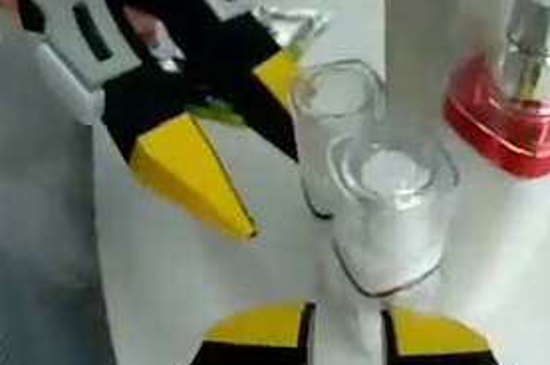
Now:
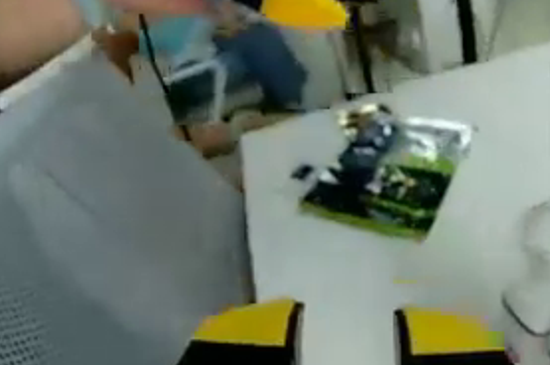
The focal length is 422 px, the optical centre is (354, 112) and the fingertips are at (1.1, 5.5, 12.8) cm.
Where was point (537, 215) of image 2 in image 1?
[322, 75]
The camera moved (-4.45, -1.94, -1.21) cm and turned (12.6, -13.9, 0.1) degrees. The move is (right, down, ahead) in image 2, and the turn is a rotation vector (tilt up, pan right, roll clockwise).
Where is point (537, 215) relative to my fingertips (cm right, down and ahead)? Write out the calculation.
Match in image 1: (322, 75)
Lens distortion: too large to triangulate
Estimated depth ~ 13.8 cm
Right of the camera ~ 6.5 cm
Down from the camera ~ 3.7 cm
From the fingertips = (right, down, depth) - fingertips = (6.5, 3.7, 13.8) - (1.1, 5.5, 12.8) = (5.4, -1.8, 1.0) cm
Is that point where the fingertips would close? no
